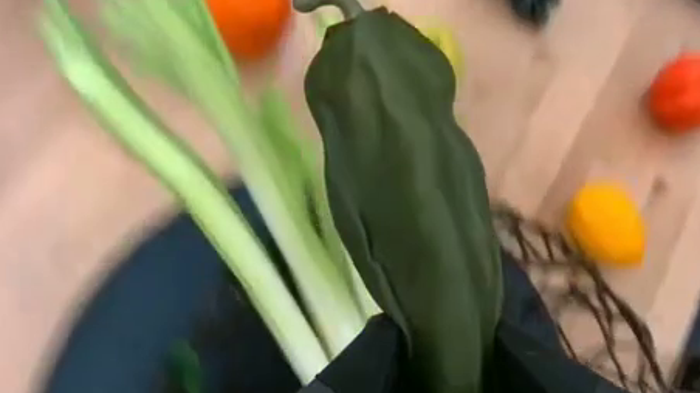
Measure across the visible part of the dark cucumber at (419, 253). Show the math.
True size ≈ 2.8 cm
Edges: (357, 267), (497, 236)
Apparent size = √((497 − 357)² + (267 − 236)²) = 143 px
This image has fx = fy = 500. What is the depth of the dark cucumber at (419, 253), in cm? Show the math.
Distance = focal length × true size ÷ apparent size = 500 × 2.8 ÷ 143 = 9.8 cm
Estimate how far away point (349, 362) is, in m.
0.079
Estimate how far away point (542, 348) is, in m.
0.084
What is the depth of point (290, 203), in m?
0.220
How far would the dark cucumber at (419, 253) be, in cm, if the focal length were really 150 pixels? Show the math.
Distance = focal length × true size ÷ apparent size = 150 × 2.8 ÷ 143 = 2.9 cm
